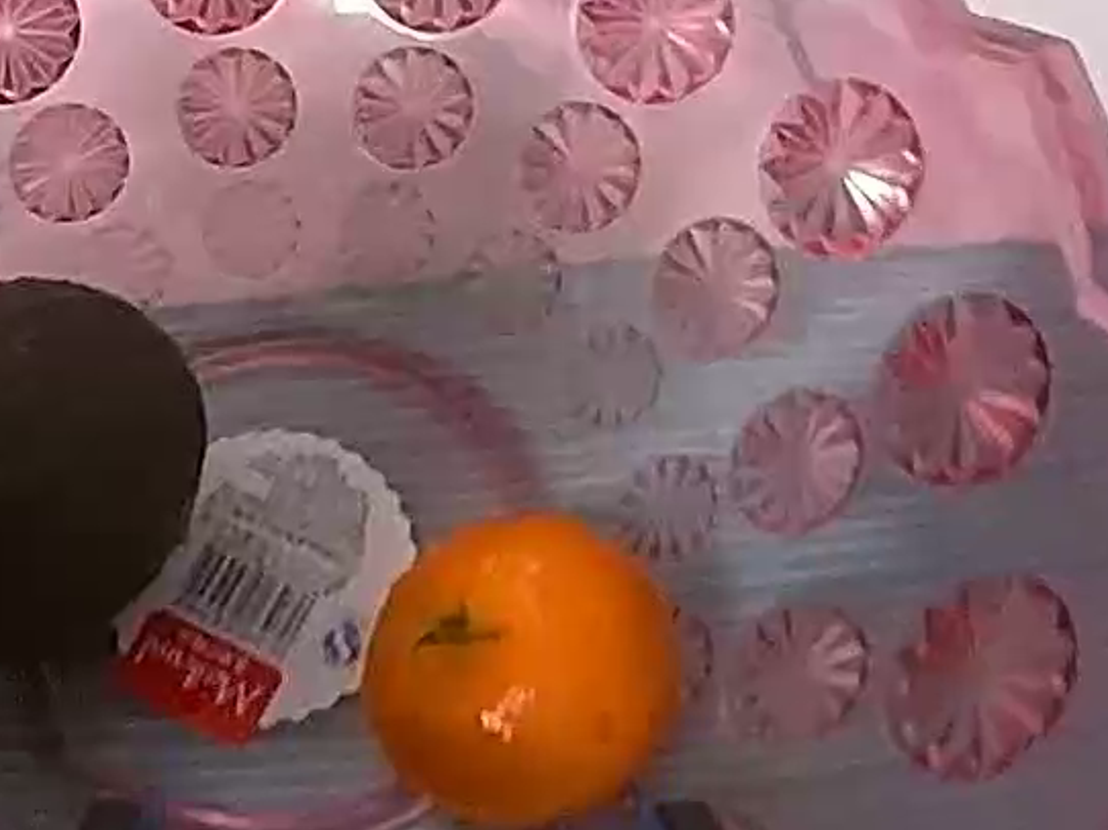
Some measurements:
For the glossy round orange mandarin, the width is four centimetres.
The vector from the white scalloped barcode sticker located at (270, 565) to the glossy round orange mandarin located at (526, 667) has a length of six centimetres.
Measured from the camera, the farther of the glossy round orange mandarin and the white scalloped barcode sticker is the white scalloped barcode sticker.
